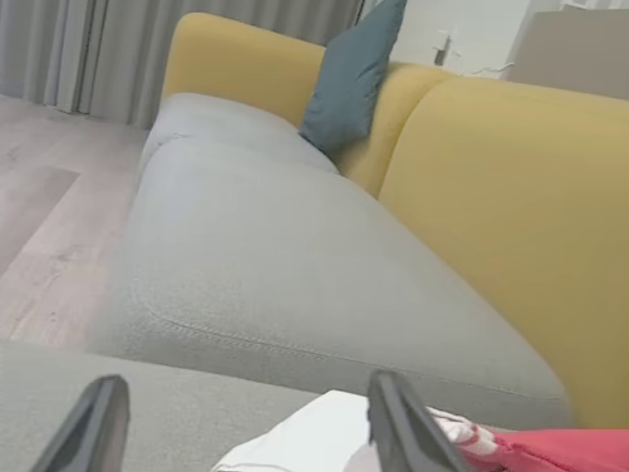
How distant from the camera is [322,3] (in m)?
3.681

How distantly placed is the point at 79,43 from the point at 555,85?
2630 mm

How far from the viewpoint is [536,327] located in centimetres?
91.8

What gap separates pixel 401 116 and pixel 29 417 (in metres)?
1.550

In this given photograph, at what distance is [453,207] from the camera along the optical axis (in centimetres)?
128.6

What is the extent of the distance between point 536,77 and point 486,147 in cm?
67.0

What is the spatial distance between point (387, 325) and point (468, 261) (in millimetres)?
490

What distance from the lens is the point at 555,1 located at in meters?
1.905

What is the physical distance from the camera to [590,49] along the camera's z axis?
5.255ft

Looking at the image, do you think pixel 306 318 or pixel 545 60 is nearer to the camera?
pixel 306 318

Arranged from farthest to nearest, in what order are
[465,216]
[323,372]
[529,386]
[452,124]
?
[452,124]
[465,216]
[529,386]
[323,372]

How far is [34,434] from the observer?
0.313 meters

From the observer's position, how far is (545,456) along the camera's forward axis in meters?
0.286

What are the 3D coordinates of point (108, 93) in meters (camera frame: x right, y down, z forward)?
(-1.179, -0.811, 3.565)

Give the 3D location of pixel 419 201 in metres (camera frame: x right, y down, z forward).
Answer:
(0.234, -0.072, 1.450)

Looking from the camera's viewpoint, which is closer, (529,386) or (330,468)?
(330,468)

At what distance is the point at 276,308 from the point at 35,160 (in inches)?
77.74

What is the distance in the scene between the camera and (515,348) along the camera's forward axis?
0.800m

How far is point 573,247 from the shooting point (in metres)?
0.905

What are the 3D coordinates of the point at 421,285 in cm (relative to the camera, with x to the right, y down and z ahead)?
(14.8, 7.2, 88.2)

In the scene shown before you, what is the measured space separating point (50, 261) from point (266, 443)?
1.310 metres

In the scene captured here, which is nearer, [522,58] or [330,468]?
[330,468]

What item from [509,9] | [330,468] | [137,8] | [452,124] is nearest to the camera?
[330,468]
